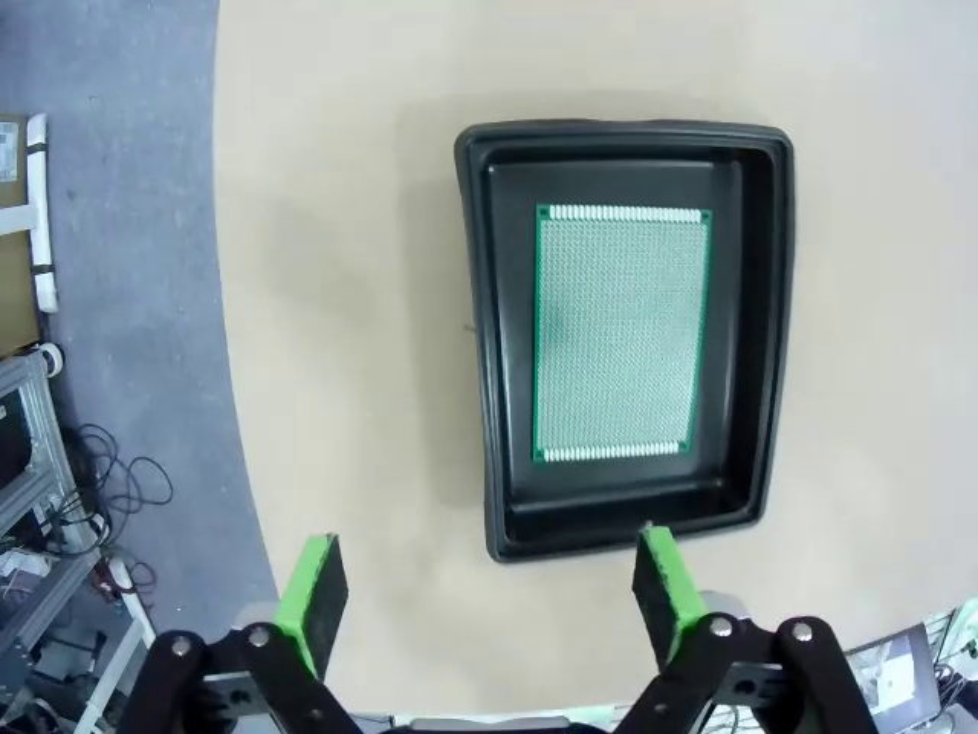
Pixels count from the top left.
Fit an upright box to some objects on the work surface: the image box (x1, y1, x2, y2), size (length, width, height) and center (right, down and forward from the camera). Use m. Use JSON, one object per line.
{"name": "black plastic tray", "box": [455, 121, 793, 560], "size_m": [0.185, 0.137, 0.034], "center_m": [0.062, -0.008, 0.229]}

